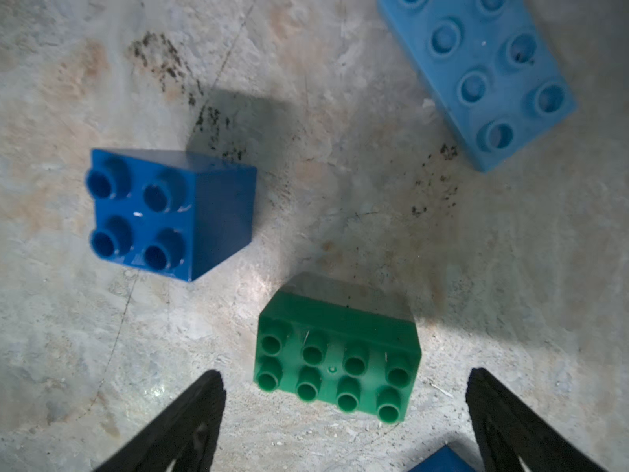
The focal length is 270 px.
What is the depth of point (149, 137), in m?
0.111
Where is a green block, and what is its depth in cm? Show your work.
Location: (335, 354)
Edges: (257, 338), (415, 376)
Size in pixels = √((415 - 257)² + (376 - 338)²) = 163 px
Physical size ≈ 6.0 cm
Distance = focal length · physical size / size in pixels = 270 · 6.0 / 163 = 9.9 cm
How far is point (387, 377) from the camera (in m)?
0.097
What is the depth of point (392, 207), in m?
0.106
